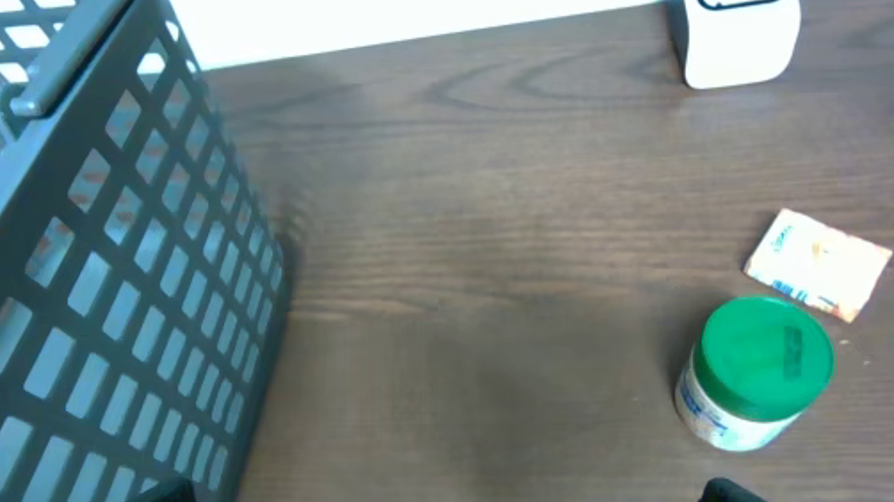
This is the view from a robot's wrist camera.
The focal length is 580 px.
Q1. How long do you think the green-lidded jar is?
A1. About 10 cm

Q2. i need the depth for the green-lidded jar
A2. About 30 cm

